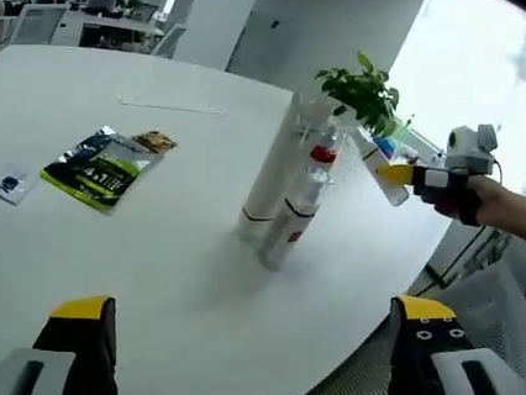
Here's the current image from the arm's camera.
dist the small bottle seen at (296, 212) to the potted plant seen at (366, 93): 881 millimeters
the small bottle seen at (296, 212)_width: 33 millimeters
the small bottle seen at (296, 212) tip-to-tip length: 154 millimeters
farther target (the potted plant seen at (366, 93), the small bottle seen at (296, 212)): The potted plant
